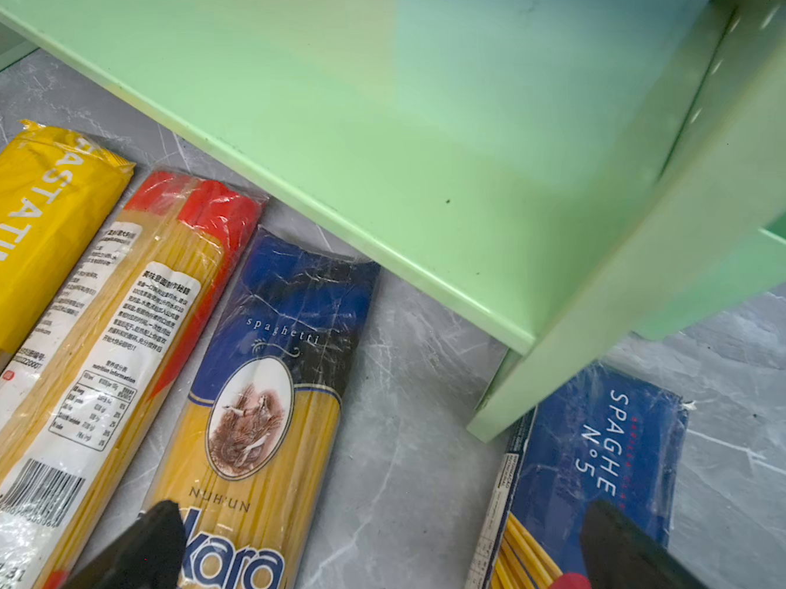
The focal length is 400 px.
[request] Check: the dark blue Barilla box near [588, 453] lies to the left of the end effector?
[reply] no
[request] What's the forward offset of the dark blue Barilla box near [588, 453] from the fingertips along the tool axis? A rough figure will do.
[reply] 7 centimetres
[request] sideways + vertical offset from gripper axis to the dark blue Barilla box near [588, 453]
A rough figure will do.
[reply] 9 centimetres to the right and 5 centimetres down
